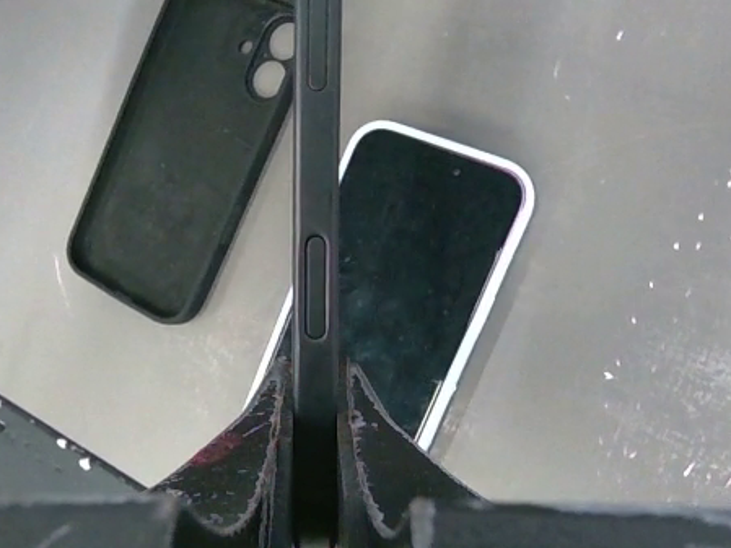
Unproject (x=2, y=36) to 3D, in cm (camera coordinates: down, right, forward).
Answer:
(-12.5, -19.1, 32.7)

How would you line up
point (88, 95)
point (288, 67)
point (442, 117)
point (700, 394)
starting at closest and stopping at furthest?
point (700, 394) < point (442, 117) < point (288, 67) < point (88, 95)

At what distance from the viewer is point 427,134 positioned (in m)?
0.258

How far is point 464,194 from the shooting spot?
24.1 centimetres

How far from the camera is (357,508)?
7.0 centimetres

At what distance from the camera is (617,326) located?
0.771ft

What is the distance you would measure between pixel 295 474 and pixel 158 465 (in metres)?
0.232

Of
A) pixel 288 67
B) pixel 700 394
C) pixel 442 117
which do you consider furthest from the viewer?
pixel 288 67

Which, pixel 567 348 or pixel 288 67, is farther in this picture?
pixel 288 67

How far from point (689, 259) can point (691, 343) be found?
0.030 meters

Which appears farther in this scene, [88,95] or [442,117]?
[88,95]

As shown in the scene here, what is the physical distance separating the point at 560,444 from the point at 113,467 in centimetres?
20.5

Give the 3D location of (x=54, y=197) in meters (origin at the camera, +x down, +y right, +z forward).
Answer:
(-0.038, -0.156, 0.313)

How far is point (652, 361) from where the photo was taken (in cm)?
23.1

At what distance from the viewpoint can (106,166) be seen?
0.982 ft

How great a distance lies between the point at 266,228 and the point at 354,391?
0.548ft

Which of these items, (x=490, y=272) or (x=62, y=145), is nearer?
(x=490, y=272)

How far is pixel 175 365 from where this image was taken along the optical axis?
0.288m

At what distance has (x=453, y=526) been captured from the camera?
0.033 meters

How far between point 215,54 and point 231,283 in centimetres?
10.4

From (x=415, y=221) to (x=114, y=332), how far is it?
0.156 metres

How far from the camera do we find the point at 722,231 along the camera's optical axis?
22.6 centimetres

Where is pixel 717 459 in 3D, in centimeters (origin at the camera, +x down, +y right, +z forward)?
(6.5, 12.2, 22.4)
